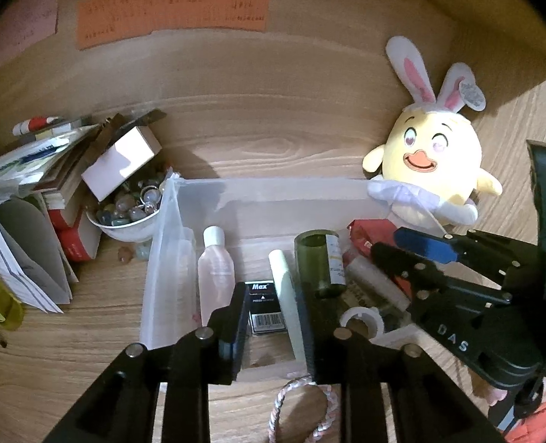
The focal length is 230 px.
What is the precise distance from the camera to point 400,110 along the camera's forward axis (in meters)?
0.308

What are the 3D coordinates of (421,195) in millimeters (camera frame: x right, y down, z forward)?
(174, -32, 235)

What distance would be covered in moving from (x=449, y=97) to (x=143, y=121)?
0.391 meters

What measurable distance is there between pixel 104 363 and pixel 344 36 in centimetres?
42.5

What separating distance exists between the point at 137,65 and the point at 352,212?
29.3 cm

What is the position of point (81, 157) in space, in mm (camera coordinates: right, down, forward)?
(-173, -60, 153)

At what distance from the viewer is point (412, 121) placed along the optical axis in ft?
0.830

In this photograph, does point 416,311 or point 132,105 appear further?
point 132,105

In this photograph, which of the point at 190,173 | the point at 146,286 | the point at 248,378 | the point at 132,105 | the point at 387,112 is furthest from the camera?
the point at 387,112

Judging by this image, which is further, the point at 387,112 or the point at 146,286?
the point at 387,112

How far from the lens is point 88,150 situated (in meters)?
0.143

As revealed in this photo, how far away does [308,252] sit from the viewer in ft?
0.615

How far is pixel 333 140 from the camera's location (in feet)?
1.044

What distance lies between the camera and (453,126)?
0.706ft

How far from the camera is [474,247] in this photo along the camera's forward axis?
0.124 m

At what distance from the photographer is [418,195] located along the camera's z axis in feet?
0.777

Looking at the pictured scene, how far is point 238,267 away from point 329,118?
22.6cm

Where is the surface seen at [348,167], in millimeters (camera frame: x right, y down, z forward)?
(122, -89, 359)

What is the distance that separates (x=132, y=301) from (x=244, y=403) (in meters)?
0.133

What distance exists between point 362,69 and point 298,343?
12.88 inches

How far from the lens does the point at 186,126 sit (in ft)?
0.795

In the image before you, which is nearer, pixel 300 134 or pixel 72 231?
pixel 72 231

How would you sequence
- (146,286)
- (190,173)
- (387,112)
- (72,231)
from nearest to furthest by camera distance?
1. (146,286)
2. (72,231)
3. (190,173)
4. (387,112)
